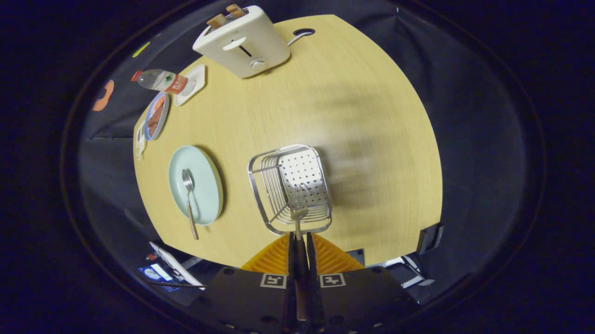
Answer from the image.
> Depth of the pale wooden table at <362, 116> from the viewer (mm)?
217mm
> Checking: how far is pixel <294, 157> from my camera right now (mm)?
236mm
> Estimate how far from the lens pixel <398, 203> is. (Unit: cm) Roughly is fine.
22cm
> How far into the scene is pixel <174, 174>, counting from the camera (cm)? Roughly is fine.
29cm
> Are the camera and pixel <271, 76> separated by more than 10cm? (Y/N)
Y
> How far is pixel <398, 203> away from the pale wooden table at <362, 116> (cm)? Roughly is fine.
18cm
